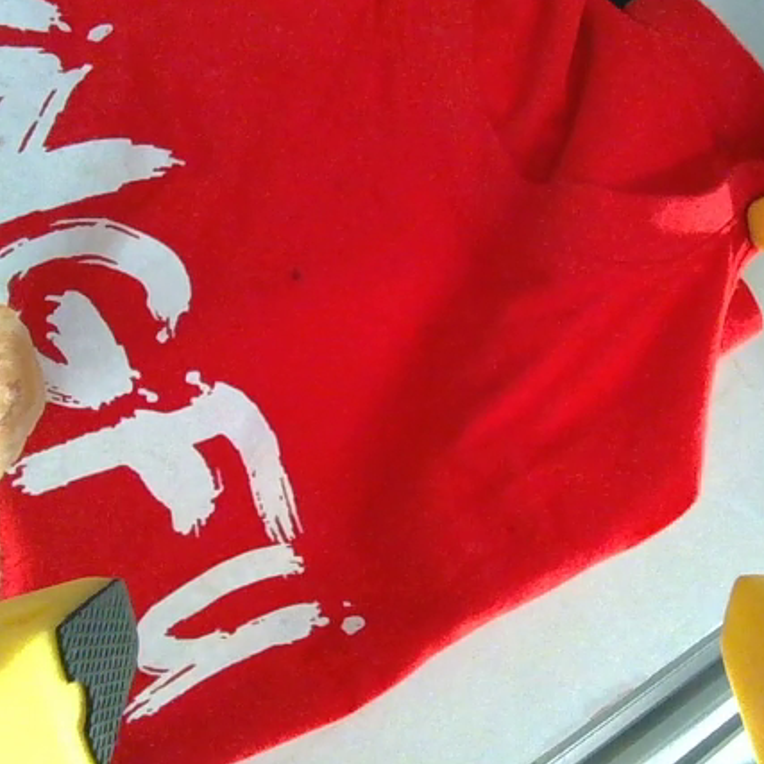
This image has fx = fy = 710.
### left or right for the t-shirt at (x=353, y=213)
Use a full sentence.
The t-shirt is positioned to the gripper's left.

### Give the vertical distance between the gripper's pointing direction and the t-shirt in the hand-mounted camera view. Report lengths in cm. Use a full sentence.
In the eye-in-hand camera, the up/down gap between the gripper's aim and the t-shirt is 2.0 cm up.

### Going 7 cm along the direction the fingers point: short of the t-shirt still? Return a boolean.
True

